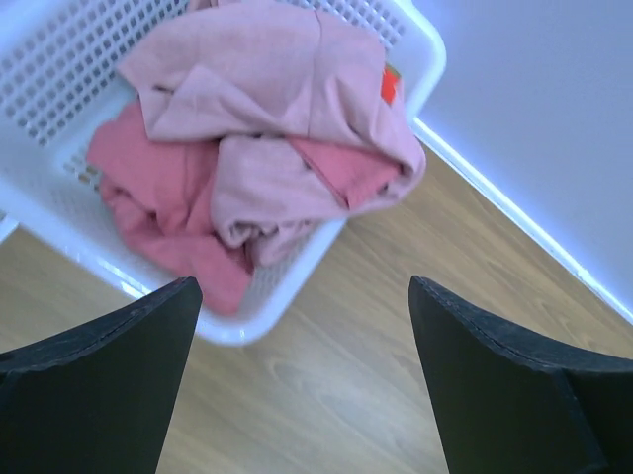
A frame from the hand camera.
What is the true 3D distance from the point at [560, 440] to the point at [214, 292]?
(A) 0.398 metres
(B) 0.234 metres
B
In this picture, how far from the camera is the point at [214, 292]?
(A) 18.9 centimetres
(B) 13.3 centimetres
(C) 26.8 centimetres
C
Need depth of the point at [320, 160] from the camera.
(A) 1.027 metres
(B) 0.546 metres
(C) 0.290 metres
C
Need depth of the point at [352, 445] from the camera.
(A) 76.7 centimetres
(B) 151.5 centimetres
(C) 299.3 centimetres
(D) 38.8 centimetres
D
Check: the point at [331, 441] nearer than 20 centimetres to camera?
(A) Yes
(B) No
B
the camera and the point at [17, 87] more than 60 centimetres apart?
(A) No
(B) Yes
A
